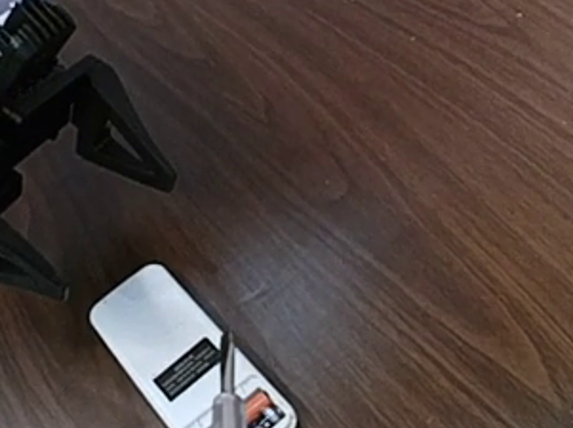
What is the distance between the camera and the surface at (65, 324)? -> around 37.7 cm
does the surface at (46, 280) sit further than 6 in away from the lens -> yes
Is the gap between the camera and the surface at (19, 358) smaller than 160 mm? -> no
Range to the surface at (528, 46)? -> around 45.2 cm
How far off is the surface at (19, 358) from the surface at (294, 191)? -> around 20.1 cm
